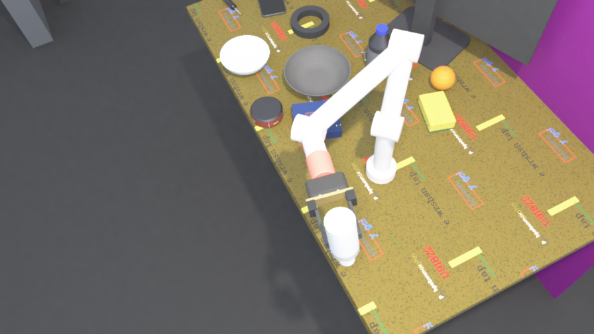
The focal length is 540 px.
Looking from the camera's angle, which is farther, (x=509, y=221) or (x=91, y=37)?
(x=91, y=37)

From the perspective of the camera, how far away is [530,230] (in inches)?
48.21

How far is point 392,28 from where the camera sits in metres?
1.564

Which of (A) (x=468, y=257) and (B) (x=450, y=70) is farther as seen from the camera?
(B) (x=450, y=70)

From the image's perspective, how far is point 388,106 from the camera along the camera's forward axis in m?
1.118

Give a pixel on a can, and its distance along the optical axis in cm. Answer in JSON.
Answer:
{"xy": [266, 112], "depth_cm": 139.9}

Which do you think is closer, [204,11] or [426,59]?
[426,59]

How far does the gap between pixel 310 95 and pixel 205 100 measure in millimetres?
975

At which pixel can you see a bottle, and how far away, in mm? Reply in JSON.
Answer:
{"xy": [342, 234], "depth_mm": 860}

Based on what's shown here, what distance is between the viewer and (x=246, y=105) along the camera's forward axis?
145.8 centimetres

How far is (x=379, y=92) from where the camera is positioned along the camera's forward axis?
1.457 metres

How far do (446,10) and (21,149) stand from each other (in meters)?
1.744

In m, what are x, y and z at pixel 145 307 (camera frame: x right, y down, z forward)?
(-0.513, 0.477, 1.824)

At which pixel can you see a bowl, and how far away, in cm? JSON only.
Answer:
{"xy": [317, 71], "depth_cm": 150.3}

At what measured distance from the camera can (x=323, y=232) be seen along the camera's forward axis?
0.935m

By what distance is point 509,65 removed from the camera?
4.841 ft

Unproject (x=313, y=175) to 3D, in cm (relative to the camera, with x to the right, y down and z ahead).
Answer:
(3.1, 1.5, 100.1)

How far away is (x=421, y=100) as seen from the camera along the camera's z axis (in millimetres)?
1393

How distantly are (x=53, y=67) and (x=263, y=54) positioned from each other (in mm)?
1353

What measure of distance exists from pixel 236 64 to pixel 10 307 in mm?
1168
